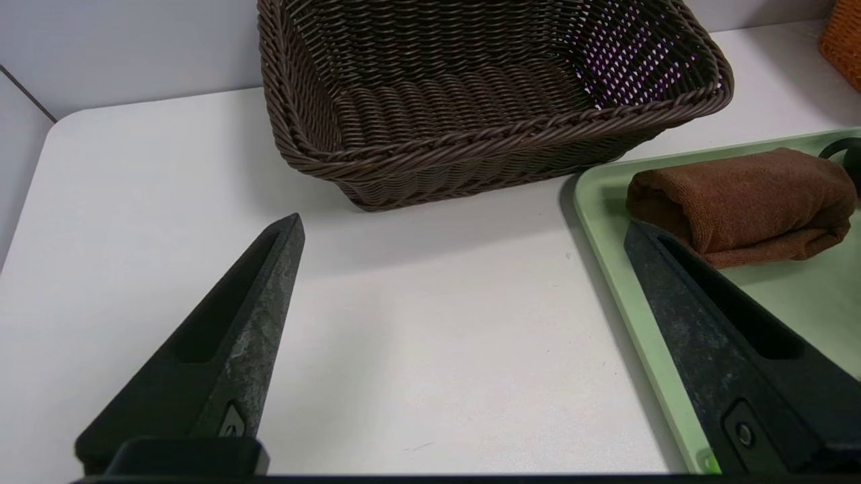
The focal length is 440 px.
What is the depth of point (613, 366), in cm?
28.0
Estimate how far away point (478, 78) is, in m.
0.401
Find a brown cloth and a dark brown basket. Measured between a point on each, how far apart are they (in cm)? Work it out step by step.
Brown cloth: pixel (757, 207), depth ≈ 27.4 cm
Dark brown basket: pixel (444, 98), depth ≈ 38.9 cm
Offset across the image ≈ 22.4 cm
Depth offset = 38.9 - 27.4 = 11.5 cm
Straight-line distance = sqrt(offset across the image^2 + depth offset^2) = sqrt(22.4^2 + 11.5^2) = 25.2 cm
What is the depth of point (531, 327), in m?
0.293
